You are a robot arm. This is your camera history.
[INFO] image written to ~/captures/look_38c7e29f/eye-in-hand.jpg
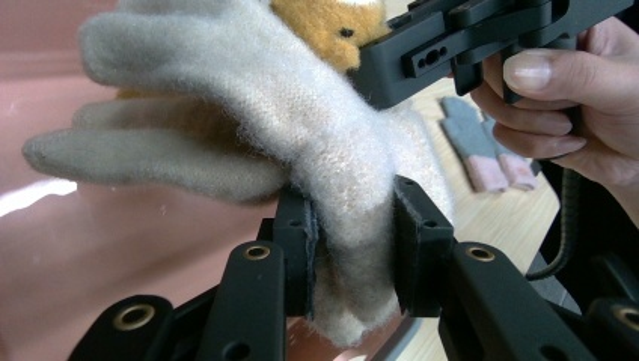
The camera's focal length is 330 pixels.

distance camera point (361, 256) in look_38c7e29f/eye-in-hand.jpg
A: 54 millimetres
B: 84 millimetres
B

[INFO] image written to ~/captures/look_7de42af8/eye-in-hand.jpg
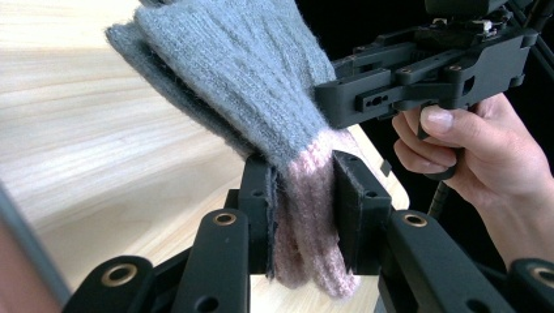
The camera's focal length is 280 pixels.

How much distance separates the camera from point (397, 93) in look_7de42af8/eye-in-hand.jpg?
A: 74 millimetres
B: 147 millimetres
B

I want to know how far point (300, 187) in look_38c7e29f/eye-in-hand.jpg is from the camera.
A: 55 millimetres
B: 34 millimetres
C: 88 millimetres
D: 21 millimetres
C

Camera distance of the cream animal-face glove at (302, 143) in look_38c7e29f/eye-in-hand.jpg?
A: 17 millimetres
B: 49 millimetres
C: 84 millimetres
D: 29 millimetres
C

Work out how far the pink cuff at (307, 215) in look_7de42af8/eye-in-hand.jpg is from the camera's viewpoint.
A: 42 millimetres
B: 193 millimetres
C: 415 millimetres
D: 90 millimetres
D

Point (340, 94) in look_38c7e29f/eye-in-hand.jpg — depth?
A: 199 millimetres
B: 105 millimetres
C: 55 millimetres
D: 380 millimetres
B

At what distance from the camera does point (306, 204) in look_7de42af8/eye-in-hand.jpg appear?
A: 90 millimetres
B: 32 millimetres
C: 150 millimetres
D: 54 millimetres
A

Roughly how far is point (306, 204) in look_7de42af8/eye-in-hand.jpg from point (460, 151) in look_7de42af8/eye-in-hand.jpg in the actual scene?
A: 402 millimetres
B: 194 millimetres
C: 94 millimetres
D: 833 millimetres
B

